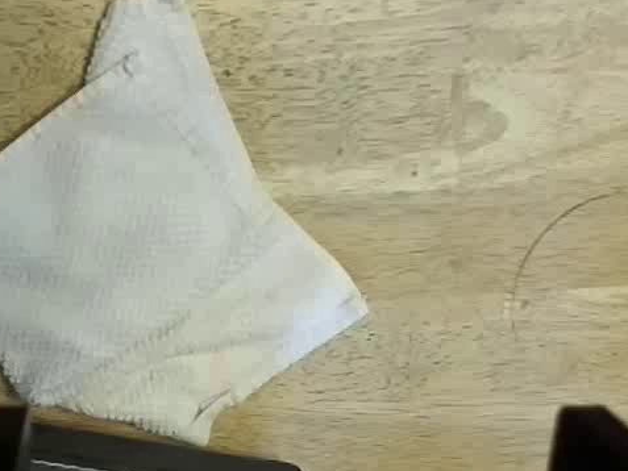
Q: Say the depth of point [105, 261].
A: 51.3 cm or so.
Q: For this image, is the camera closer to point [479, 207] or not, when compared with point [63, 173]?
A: no
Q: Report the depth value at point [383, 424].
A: It's about 61.4 cm away.
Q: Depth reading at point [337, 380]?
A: I'd estimate 59.7 cm.
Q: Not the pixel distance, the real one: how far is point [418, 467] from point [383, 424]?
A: approx 4.1 cm
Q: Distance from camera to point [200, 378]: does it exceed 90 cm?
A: no
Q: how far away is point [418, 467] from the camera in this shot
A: It's 62.9 cm away.
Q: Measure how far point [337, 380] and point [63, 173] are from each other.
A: Around 21.3 cm, point to point.
